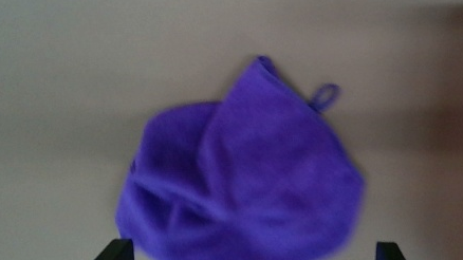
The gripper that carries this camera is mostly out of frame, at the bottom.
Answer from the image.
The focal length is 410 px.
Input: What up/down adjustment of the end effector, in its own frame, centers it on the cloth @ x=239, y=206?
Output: down: 3.6 centimeters
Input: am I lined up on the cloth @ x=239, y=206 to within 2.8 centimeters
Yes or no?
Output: no
